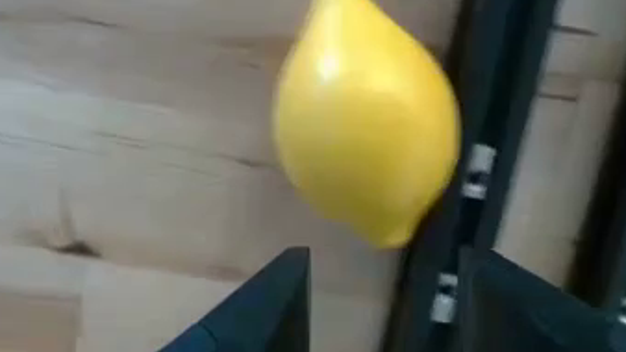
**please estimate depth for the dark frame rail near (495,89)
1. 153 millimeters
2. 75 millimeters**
1

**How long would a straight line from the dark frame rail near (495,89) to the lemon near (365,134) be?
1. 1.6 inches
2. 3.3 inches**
1

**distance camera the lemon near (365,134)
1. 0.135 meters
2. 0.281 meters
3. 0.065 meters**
1

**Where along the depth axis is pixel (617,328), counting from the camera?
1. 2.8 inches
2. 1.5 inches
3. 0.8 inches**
1

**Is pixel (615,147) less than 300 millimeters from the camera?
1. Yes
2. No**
1

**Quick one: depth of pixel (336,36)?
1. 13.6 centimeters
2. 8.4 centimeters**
1

